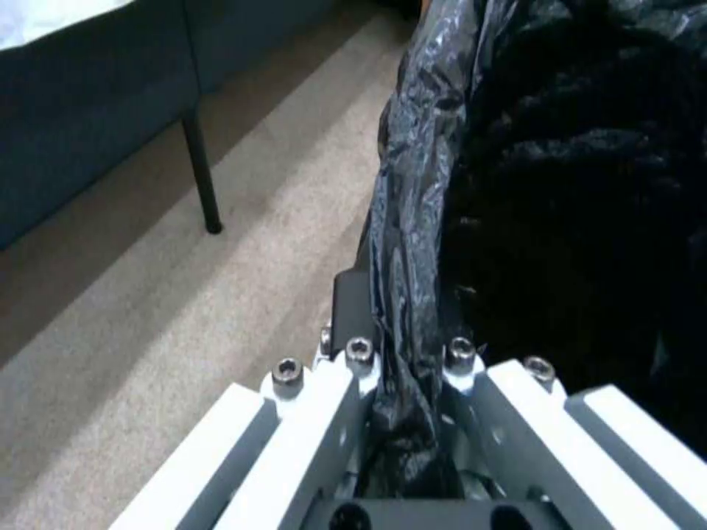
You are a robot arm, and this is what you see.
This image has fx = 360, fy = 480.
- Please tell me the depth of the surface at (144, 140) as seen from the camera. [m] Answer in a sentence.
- The surface at (144, 140) lies at roughly 0.445 m from the camera.
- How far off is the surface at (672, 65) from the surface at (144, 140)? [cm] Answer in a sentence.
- The distance of the surface at (144, 140) from the surface at (672, 65) is about 49.6 cm.
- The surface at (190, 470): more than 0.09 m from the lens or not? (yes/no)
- no
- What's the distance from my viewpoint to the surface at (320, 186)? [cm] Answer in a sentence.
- The camera is separated from the surface at (320, 186) by 73.5 cm.
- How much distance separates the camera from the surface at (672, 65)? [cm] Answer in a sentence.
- The distance from the camera to the surface at (672, 65) is 15.9 cm.
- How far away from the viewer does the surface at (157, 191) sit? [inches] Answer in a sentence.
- The camera is separated from the surface at (157, 191) by 27.5 in.
